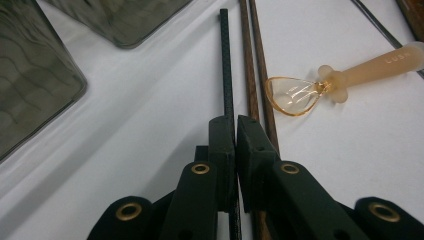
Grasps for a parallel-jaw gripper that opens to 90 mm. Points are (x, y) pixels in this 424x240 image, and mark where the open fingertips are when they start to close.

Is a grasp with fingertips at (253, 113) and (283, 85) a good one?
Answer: No

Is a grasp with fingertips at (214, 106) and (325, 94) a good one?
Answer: No

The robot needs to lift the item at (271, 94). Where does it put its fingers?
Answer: [[245, 100], [292, 98]]

